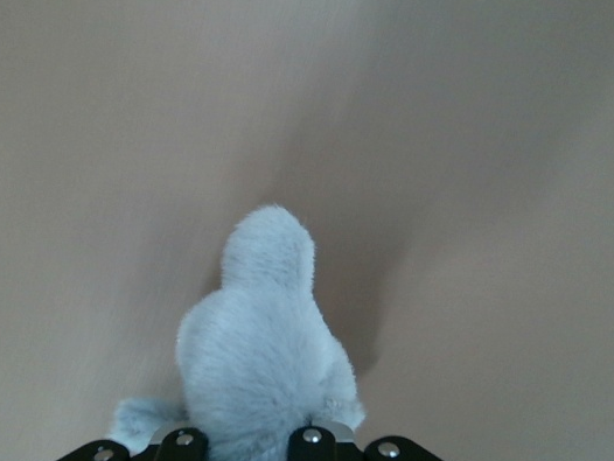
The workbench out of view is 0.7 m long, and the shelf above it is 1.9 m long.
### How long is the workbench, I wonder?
The workbench is 0.7 m long.

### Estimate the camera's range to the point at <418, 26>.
Depth: 0.182m.

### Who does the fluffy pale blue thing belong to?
Can't tell from the photo.

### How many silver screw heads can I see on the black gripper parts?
There are four silver screw heads in view.

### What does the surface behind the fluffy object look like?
It's a plain, smooth-looking greyish-beige surface with a soft shadow on it.

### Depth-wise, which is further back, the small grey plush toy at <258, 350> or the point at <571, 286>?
I think the point at <571, 286>.

